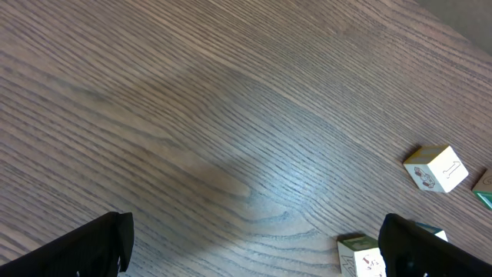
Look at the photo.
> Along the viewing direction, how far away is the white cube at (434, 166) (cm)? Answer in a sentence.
The camera sees the white cube at (434, 166) at a depth of 21.2 cm.
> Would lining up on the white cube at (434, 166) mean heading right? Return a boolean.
True
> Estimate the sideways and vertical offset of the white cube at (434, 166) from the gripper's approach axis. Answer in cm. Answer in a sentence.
The sideways and vertical offset from the gripper's axis to the white cube at (434, 166) is 16.1 cm right and 4.2 cm down.
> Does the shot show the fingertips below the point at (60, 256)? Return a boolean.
False.
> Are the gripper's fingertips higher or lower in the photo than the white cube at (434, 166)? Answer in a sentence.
In the photo, the gripper's fingertips appear lower than the white cube at (434, 166).
